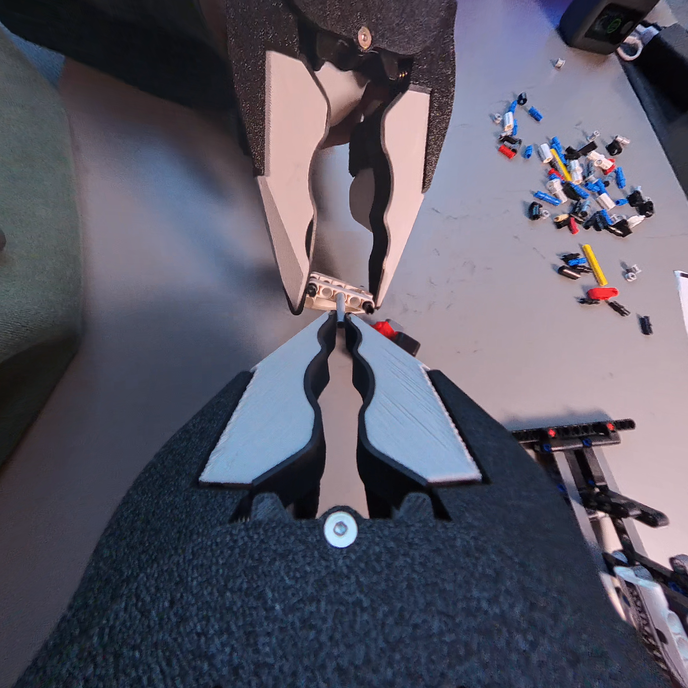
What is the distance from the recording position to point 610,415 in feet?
0.70

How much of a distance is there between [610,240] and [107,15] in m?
0.43

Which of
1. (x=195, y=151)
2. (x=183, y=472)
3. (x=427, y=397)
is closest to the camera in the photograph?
(x=183, y=472)

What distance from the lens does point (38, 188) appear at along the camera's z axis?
14.7 cm

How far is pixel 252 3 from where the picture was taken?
99 mm

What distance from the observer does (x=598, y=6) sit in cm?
31.9

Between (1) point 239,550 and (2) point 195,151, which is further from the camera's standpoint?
(2) point 195,151

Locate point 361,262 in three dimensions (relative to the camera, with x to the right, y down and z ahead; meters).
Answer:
(0.012, -0.058, 0.205)

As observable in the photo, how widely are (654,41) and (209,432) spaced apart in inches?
25.60

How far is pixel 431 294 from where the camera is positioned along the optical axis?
21.0cm

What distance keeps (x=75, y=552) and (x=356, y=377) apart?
14.9 centimetres

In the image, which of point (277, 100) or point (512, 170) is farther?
point (512, 170)

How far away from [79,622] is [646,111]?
0.60 meters

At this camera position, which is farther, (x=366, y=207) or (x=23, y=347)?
(x=366, y=207)

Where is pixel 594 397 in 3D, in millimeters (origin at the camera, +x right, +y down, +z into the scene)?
(186, 40, 215)

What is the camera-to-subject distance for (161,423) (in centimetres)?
15.1

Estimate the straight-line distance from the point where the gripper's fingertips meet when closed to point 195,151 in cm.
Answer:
16.5

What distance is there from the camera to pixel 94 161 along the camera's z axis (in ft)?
0.60

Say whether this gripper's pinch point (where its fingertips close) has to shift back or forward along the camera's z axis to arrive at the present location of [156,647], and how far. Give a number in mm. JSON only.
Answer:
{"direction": "back", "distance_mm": 113}

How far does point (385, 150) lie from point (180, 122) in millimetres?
166

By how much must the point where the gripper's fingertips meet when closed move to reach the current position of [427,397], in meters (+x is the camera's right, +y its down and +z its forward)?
(0.025, 0.030, -0.067)

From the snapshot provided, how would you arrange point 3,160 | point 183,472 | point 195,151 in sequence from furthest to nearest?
point 195,151 > point 3,160 > point 183,472

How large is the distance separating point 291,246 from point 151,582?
12.1 centimetres

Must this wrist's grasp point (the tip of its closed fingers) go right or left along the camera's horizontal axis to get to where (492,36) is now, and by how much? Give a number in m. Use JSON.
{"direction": "right", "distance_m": 0.166}

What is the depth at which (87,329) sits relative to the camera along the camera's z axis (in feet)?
0.51

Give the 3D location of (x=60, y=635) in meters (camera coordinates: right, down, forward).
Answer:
(-0.042, 0.044, 0.043)

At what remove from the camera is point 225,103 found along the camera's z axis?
21.3 centimetres
